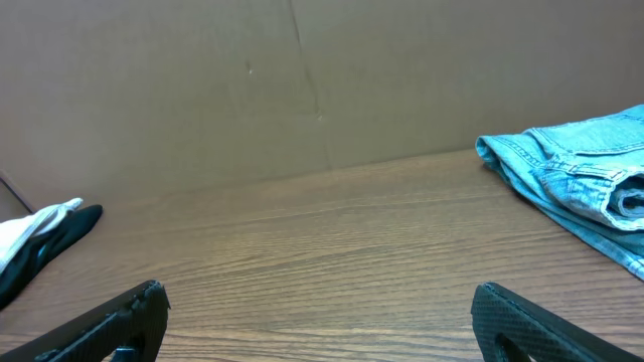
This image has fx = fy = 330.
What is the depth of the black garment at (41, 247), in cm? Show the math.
Physical size ≈ 5.6 cm
Endpoints: (32, 237), (52, 259)
Size in pixels = √((52 − 32)² + (259 − 237)²) = 30 px
Depth = focal length × physical size / size in pixels = 330 × 5.6 / 30 = 61.6 cm
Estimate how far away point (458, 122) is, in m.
0.572
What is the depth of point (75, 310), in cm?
43.7
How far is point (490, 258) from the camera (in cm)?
34.2
